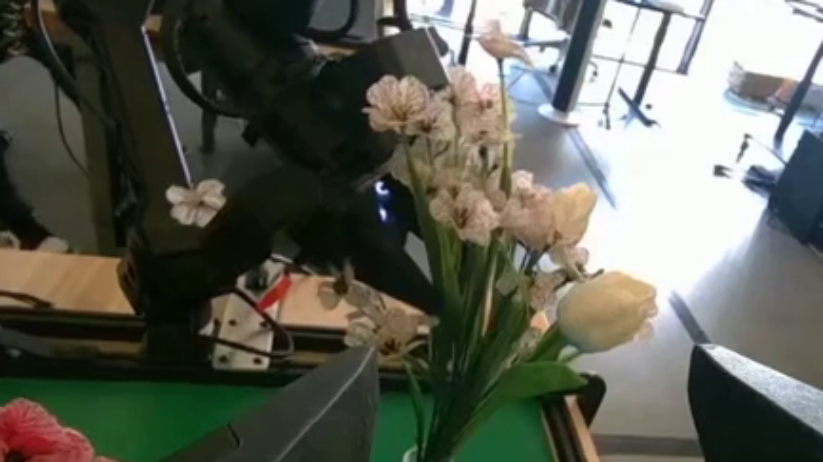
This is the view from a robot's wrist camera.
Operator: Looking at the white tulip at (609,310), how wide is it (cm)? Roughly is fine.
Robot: 3
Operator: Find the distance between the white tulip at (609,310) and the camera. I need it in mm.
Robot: 272
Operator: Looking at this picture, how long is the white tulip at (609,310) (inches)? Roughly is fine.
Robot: 2
